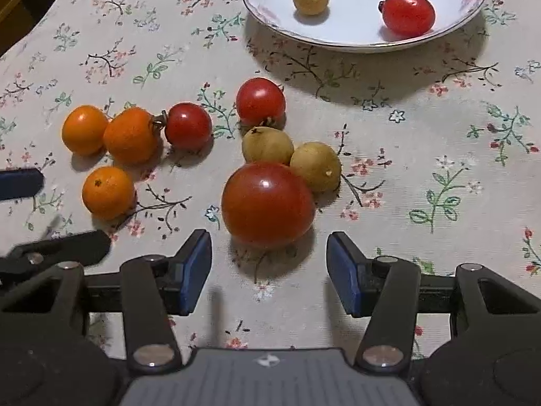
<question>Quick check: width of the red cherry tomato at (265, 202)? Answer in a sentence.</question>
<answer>The red cherry tomato at (265, 202) has a width of 0.041 meters.</answer>
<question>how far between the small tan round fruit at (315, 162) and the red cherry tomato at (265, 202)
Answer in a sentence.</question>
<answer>Between the small tan round fruit at (315, 162) and the red cherry tomato at (265, 202), the distance is 0.037 meters.</answer>
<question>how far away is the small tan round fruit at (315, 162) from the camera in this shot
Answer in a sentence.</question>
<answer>Along the camera's viewing axis, the small tan round fruit at (315, 162) is 0.188 meters out.</answer>
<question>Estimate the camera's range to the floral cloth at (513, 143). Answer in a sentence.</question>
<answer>The floral cloth at (513, 143) appears at a camera distance of 0.186 meters.</answer>
